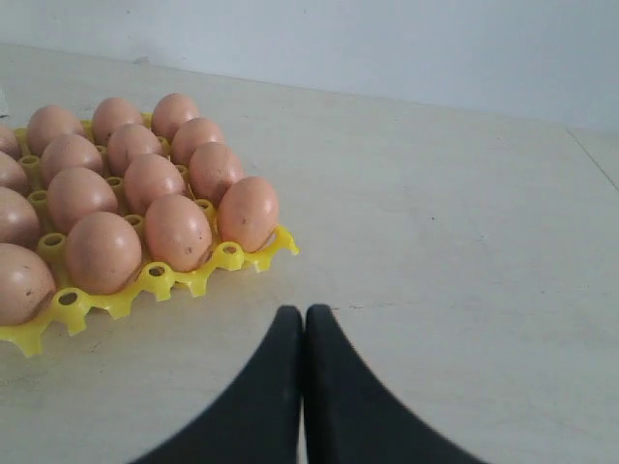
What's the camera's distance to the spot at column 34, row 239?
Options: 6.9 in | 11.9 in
11.9 in
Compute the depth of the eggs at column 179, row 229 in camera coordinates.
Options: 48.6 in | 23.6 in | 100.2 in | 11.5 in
11.5 in
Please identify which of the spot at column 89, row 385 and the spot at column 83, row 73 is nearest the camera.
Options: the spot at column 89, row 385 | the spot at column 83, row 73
the spot at column 89, row 385
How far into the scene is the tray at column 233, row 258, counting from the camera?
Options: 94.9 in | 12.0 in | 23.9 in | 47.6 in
12.0 in
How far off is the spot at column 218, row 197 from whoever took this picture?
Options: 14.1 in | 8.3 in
14.1 in
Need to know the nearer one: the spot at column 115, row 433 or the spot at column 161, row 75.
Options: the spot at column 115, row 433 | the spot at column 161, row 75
the spot at column 115, row 433
